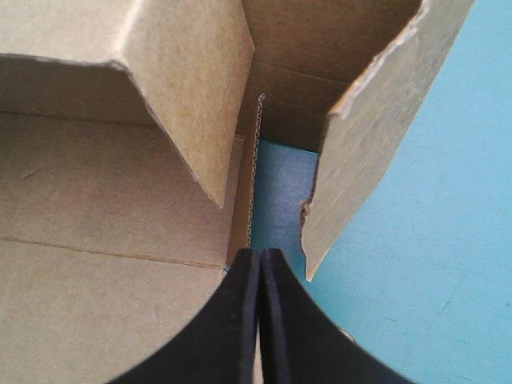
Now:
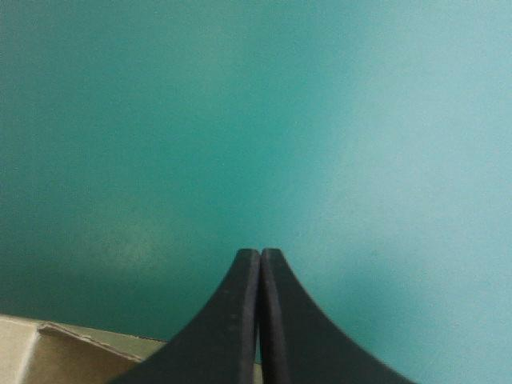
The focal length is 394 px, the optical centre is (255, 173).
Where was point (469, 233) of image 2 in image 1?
[479, 34]
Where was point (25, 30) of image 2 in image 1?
out of view
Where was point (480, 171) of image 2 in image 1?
out of view
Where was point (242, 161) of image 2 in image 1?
out of view
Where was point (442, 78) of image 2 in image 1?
out of view
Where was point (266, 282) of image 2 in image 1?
on the gripper
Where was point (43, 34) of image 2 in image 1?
out of view
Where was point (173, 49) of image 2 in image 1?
out of view
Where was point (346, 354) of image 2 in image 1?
on the gripper
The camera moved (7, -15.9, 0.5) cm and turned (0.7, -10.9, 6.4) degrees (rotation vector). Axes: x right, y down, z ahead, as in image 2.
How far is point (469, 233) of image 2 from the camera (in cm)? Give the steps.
In image 1: (479, 34)
Lens distortion: small
With the camera's turn undone = (479, 34) rotated by (-0.7, 10.9, -6.4) degrees = (570, -11)
Shift in y = -11 − 233 = -244 px
Pixels from centre = -11 − 173 = -184 px
Depth = (focal length × move down − pixels from centre × move ahead) / shift = (394 × (-15.9) − (-184) × 0.5) / (-244) = (-6264.6 − (-92)) / (-244) = -6172.6 / (-244) = 25.3 cm
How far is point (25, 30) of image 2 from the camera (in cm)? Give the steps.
In image 1: out of view, so can't triangulate
Depth by eye ≈ 34.5 cm
